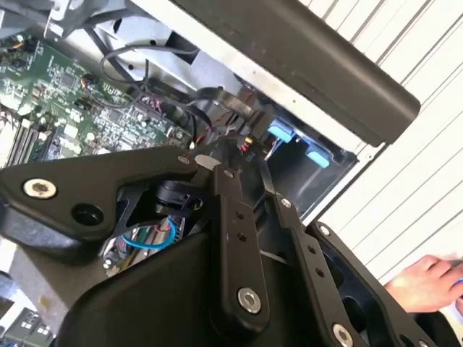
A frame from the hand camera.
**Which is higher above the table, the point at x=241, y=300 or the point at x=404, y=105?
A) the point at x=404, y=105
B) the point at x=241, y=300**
B

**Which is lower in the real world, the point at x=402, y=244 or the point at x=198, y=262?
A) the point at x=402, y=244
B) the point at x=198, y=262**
A

